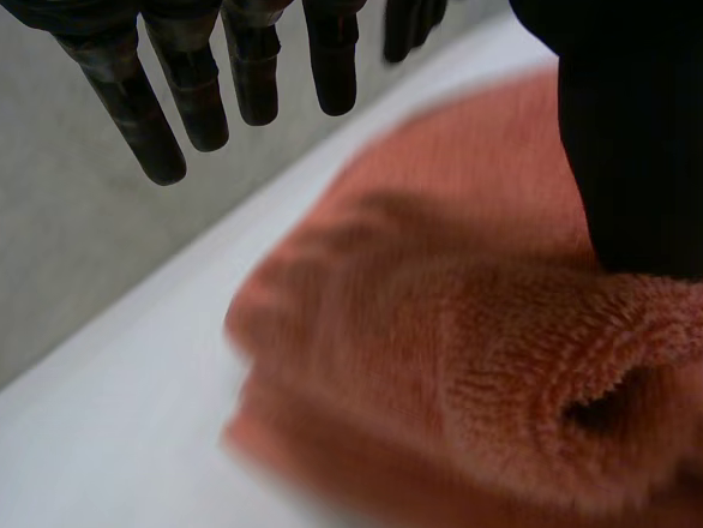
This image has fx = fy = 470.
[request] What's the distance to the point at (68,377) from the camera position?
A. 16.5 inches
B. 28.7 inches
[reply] A
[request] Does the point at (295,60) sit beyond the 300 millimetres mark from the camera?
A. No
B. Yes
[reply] B
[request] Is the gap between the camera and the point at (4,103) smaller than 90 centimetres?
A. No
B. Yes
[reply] B
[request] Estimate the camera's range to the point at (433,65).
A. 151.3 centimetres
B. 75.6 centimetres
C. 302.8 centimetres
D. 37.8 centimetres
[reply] B
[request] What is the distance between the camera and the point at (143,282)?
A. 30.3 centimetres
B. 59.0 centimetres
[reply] B
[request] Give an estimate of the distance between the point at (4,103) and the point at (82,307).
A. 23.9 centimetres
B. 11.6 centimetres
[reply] A
